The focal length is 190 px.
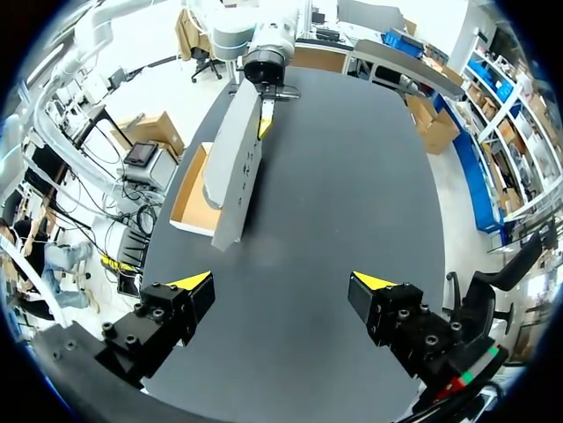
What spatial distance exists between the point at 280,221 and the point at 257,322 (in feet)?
0.641

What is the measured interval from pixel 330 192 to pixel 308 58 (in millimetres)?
1330

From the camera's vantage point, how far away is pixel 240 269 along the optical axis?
32.0cm

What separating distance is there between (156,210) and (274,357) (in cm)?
115.1

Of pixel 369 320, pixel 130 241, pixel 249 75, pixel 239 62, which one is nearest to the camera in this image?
pixel 369 320

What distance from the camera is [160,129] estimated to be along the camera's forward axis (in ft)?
3.273

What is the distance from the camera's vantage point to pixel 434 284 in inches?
11.89

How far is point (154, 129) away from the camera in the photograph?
0.990m

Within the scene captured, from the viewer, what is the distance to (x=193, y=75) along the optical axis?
176.8 centimetres

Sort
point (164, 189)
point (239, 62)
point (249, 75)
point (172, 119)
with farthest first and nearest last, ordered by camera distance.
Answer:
1. point (172, 119)
2. point (164, 189)
3. point (239, 62)
4. point (249, 75)

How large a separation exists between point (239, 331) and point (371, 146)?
0.526 metres

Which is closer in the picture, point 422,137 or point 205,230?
point 205,230

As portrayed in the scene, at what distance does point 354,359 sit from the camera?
0.253 m

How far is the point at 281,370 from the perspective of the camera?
24.8 centimetres

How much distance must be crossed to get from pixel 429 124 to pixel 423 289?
153.8 cm

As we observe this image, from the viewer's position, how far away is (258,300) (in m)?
0.301

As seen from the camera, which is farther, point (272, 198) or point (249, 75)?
point (272, 198)

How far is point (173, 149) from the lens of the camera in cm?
120.9

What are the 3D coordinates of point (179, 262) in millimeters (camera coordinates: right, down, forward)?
(-209, 100, 319)

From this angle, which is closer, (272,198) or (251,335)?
(251,335)

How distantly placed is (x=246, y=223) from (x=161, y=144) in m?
1.224

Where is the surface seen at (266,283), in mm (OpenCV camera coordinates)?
(-30, 127, 312)

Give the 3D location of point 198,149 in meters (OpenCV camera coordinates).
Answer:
(-0.199, -0.146, 0.384)
